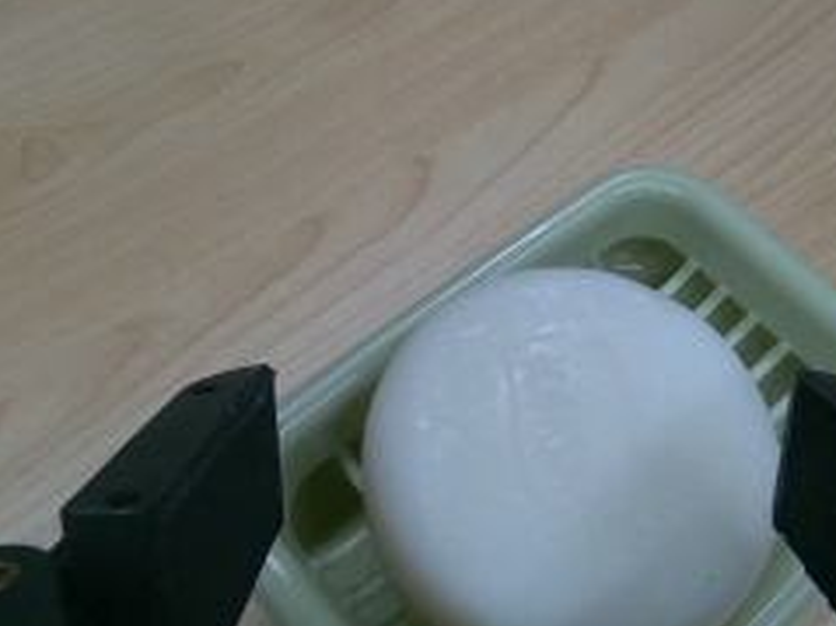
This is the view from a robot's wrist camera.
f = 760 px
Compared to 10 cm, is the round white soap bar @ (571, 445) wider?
nope

